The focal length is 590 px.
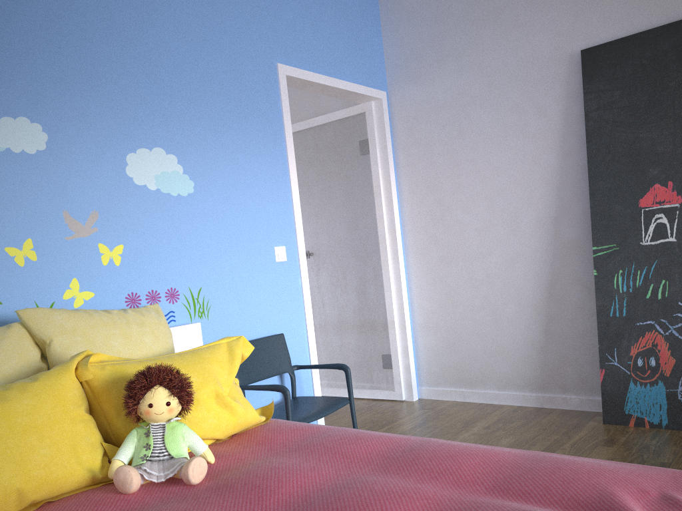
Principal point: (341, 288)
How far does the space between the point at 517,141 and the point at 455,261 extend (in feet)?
2.73

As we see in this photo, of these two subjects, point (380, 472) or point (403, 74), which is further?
point (403, 74)

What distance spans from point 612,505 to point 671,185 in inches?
89.3

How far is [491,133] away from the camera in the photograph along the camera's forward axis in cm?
361

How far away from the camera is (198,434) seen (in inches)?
71.1

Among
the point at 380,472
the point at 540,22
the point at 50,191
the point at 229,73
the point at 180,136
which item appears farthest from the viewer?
the point at 540,22

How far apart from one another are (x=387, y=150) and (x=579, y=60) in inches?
50.6

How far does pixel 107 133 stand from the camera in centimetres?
244

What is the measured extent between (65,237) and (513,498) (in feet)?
6.13

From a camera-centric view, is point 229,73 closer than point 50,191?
No

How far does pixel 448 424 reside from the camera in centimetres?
344

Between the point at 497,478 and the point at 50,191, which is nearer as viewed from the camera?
the point at 497,478

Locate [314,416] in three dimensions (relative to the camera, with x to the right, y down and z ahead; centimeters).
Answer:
(-12, 59, 269)

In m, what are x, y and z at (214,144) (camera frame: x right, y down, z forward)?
(-0.61, -0.70, 2.87)

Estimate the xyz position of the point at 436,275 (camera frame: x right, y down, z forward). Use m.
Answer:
(0.64, -0.08, 3.96)

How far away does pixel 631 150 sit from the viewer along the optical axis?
3.04 meters

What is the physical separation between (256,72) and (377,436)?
213 centimetres

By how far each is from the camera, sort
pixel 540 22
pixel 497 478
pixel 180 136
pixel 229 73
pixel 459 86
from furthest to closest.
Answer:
pixel 459 86, pixel 540 22, pixel 229 73, pixel 180 136, pixel 497 478

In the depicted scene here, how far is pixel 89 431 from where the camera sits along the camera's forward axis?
64.9 inches

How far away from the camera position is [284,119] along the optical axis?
10.6ft

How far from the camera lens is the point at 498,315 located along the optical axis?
3.70 meters

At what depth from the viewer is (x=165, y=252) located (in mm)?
2622

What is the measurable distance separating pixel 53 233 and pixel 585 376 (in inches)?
112
